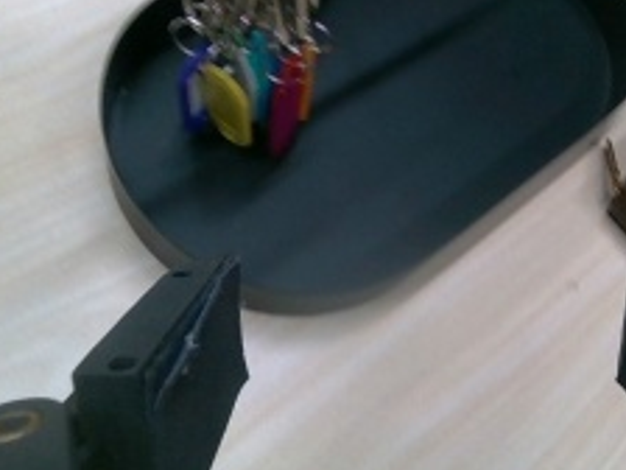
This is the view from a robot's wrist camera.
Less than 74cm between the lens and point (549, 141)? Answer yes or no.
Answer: Yes.
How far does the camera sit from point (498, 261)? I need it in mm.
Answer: 273mm.
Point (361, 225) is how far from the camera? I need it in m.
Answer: 0.264m.
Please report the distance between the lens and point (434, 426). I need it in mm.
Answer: 236mm.
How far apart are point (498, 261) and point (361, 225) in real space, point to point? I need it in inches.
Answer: 2.6in.
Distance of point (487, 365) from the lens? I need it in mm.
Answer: 251mm.
